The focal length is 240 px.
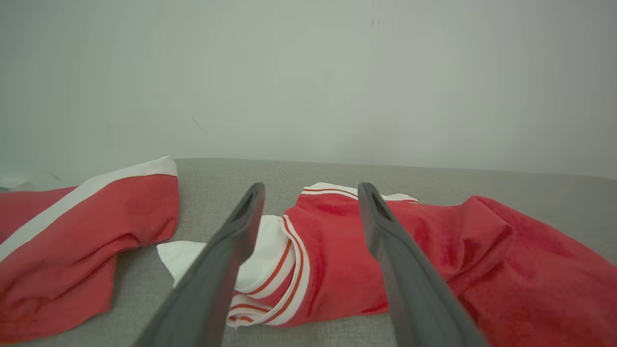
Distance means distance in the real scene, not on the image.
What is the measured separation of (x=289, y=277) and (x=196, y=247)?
0.086 metres

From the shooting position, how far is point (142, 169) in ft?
0.833

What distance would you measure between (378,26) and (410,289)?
1.688 feet

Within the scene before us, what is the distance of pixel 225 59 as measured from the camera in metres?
0.483

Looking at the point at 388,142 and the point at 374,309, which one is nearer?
the point at 374,309

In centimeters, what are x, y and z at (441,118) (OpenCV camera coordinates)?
(31.2, -11.1, 54.1)

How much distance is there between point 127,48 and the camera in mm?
472

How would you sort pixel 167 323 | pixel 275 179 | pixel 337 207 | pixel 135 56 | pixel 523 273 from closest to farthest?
pixel 167 323 → pixel 523 273 → pixel 337 207 → pixel 275 179 → pixel 135 56

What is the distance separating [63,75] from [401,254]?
0.742 meters

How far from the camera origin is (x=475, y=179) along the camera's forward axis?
1.339 feet

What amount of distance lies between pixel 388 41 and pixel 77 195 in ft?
1.760

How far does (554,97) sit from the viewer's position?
51.7cm

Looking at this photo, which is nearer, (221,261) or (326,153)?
(221,261)

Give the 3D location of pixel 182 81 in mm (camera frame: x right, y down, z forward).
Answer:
(-268, -182, 502)

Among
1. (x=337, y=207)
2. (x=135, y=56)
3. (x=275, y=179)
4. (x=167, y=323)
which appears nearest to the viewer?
(x=167, y=323)

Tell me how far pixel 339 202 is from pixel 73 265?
0.239 m

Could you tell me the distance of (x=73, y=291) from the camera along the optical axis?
0.587 feet

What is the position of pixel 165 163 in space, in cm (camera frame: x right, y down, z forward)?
(-17.3, -0.3, 28.4)

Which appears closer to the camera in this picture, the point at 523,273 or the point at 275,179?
the point at 523,273

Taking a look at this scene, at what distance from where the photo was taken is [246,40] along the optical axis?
468mm

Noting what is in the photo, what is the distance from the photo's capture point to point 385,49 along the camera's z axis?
476 millimetres

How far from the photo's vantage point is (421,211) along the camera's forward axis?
8.52 inches

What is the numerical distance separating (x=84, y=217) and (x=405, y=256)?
0.249 metres
